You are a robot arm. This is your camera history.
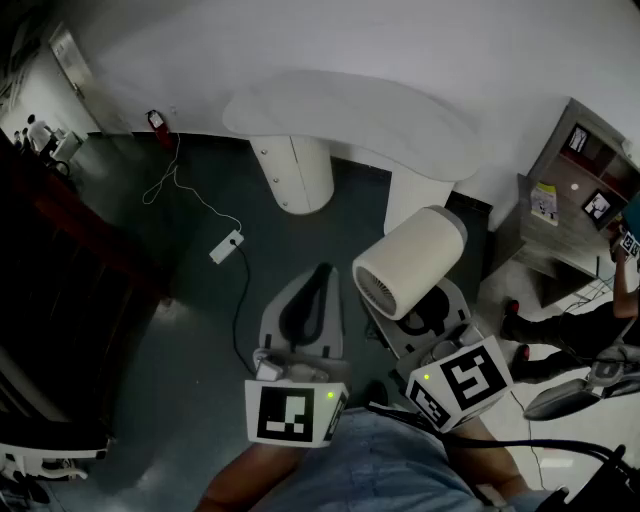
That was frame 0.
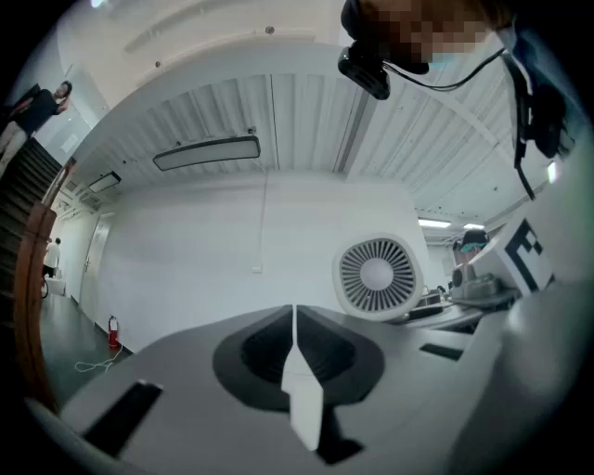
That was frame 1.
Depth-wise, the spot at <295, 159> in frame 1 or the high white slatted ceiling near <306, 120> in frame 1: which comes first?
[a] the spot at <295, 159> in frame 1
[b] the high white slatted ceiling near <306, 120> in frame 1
b
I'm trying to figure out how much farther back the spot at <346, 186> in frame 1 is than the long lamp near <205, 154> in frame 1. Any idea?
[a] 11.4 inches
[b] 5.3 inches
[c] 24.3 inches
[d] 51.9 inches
c
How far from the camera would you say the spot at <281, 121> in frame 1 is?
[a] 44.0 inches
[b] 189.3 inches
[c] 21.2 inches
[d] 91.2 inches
a
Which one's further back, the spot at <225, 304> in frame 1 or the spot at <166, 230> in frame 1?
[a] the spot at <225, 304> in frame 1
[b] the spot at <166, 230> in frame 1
b
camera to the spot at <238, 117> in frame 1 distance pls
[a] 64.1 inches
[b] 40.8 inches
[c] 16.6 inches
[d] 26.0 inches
b
